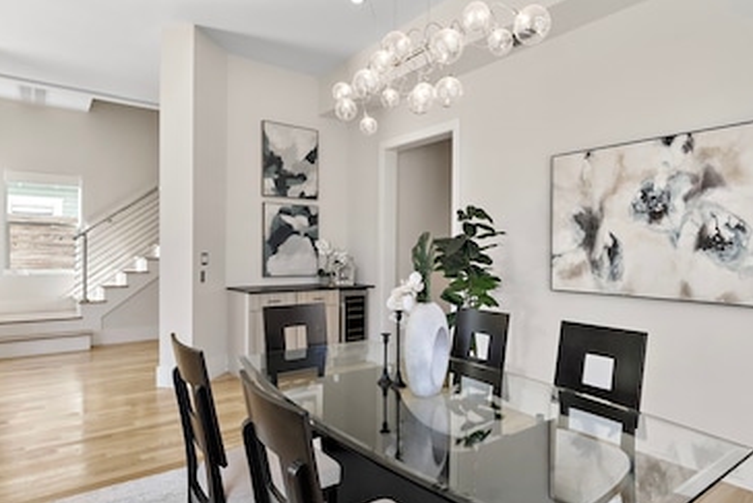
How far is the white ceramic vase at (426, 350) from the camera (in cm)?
201.2
